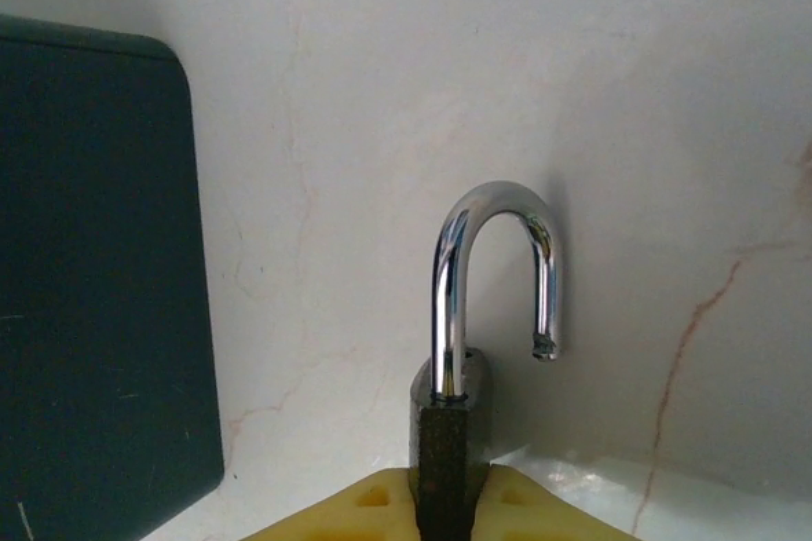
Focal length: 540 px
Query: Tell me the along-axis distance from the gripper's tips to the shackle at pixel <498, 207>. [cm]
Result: About 0.8 centimeters.
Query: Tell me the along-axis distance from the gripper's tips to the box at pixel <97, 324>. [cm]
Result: About 2.8 centimeters.
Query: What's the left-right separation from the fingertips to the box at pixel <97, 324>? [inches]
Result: Should be 2.8 inches to the left.
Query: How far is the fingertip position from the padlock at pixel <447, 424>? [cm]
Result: About 2.5 centimeters.
